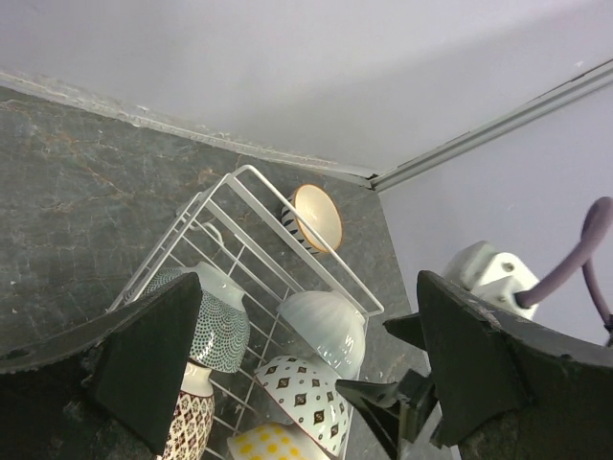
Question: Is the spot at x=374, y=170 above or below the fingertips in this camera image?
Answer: above

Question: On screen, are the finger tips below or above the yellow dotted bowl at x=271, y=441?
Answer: above

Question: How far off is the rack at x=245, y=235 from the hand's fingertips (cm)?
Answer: 31.1

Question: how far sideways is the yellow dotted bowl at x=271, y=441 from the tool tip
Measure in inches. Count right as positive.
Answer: -1.3

